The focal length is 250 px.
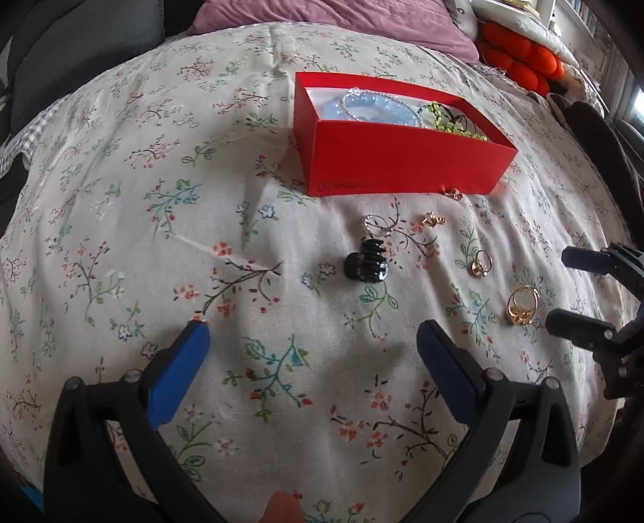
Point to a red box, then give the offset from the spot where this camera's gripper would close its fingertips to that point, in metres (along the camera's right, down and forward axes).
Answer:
(403, 161), offset (0.060, -0.095, 0.016)

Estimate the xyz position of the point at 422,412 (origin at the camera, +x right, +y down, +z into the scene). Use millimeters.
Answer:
(55, 80, 96)

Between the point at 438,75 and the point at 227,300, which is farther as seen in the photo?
the point at 438,75

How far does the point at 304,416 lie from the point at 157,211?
0.149m

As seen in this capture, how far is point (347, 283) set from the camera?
0.435 feet

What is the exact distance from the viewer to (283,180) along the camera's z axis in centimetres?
16.1

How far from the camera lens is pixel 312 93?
0.167m

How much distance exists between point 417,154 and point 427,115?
0.240 feet

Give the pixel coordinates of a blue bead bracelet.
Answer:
(374, 106)

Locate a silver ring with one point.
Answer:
(376, 223)

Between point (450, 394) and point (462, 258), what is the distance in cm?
10.6

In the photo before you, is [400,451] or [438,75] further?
[438,75]

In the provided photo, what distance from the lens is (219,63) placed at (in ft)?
0.844

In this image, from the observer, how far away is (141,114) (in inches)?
8.23

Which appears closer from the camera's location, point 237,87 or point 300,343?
point 300,343

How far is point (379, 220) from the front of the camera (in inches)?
6.15

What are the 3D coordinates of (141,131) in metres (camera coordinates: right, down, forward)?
(-0.177, -0.127, 0.190)

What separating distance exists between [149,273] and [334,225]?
11.4cm

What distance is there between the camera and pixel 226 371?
0.099 m

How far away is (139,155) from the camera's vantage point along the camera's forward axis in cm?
17.0
